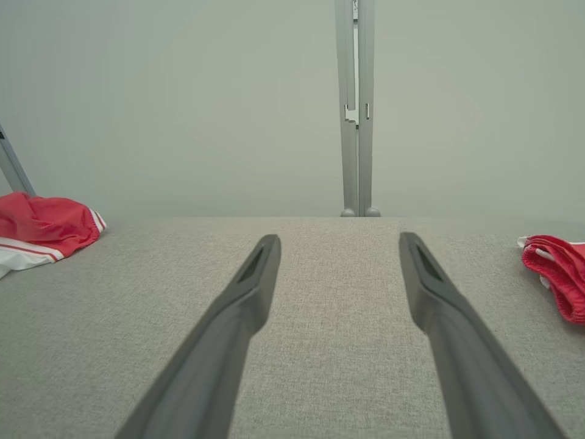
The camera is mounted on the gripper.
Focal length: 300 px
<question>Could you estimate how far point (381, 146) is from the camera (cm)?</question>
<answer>69.9 cm</answer>
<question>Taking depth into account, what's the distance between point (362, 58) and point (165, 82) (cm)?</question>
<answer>46.3 cm</answer>
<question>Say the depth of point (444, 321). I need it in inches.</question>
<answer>2.8 in</answer>
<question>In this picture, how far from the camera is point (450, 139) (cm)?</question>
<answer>65.4 cm</answer>
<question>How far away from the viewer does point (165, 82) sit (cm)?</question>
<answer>74.2 cm</answer>
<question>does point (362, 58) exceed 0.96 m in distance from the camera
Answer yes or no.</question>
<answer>no</answer>
